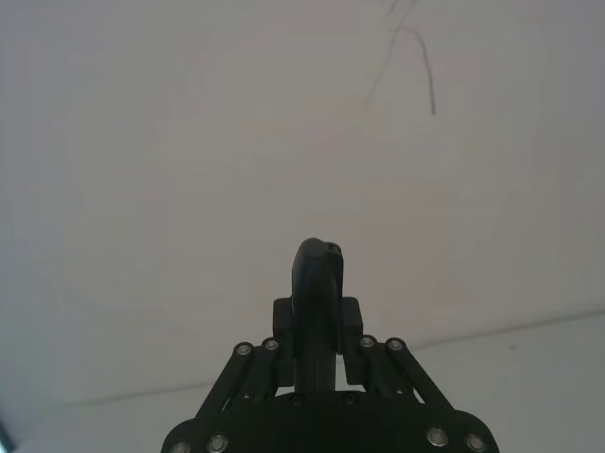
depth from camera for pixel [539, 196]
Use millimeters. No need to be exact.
477 millimeters
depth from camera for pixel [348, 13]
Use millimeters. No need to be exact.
456 millimeters
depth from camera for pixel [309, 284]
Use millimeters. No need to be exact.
149 millimeters
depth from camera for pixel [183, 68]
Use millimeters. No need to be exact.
511 millimeters
